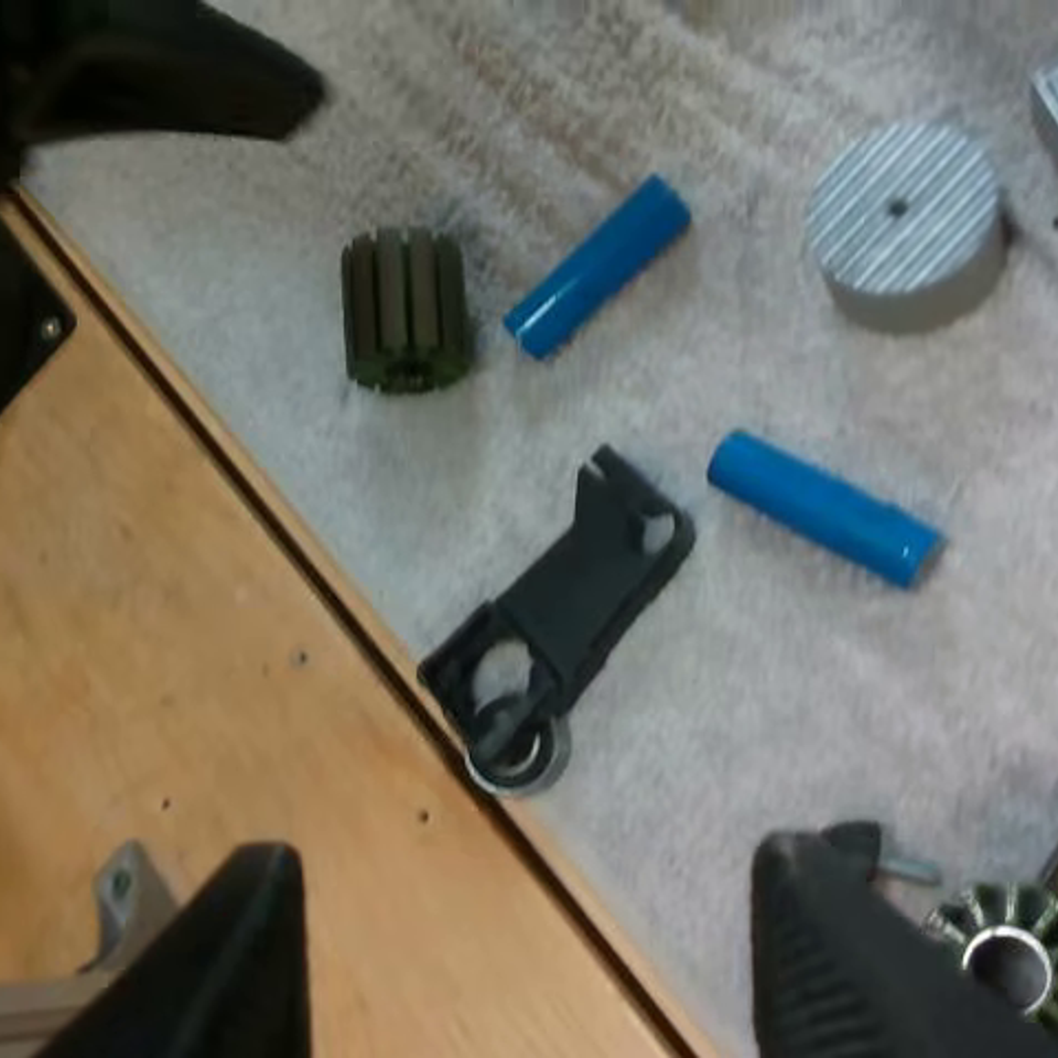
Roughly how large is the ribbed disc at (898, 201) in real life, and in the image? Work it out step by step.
Real size ~ 5.4 cm
Edge pixels: (869, 138), (953, 318)
Size in the image = sqrt((953 - 869)**2 + (318 - 138)**2) = 199 px
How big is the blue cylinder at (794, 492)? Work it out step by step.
Real size ~ 6.5 cm
Edge pixels: (715, 452), (927, 561)
Size in the image = sqrt((927 - 715)**2 + (561 - 452)**2) = 238 px
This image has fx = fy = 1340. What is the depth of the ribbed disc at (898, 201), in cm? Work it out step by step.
Depth = focal length * real size / size in the image = 1340 * 5.4 / 199 = 36.4 cm
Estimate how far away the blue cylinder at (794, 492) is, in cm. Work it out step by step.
Depth = focal length * real size / size in the image = 1340 * 6.5 / 238 = 36.6 cm
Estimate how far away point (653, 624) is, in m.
0.40
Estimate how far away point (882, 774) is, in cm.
35.8
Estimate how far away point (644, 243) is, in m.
0.41
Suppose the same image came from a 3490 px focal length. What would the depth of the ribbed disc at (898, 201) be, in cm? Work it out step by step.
Depth = focal length * real size / size in the image = 3490 * 5.4 / 199 = 94.7 cm
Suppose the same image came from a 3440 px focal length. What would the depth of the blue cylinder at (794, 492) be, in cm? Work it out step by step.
Depth = focal length * real size / size in the image = 3440 * 6.5 / 238 = 93.9 cm
